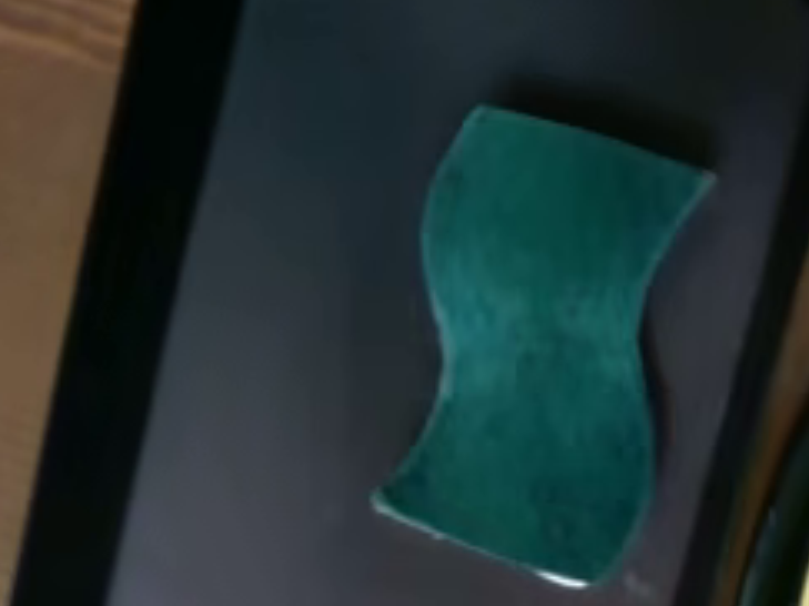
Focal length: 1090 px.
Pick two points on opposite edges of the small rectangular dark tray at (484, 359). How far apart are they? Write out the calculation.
Physical size: about 19.0 cm
Opposite edges: (85, 260), (754, 427)
Size in the image = sqrt((754 - 85)^2 + (427 - 260)^2) = 690 px
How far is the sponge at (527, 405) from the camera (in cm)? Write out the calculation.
Physical size: about 11.5 cm
Opposite edges: (499, 559), (580, 130)
Size in the image = sqrt((580 - 499)^2 + (559 - 130)^2) = 437 px
Depth = focal length * physical size / size in the image = 1090 * 11.5 / 437 = 28.7 cm
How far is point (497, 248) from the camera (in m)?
0.286
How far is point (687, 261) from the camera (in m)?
0.308
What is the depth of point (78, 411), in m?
0.305
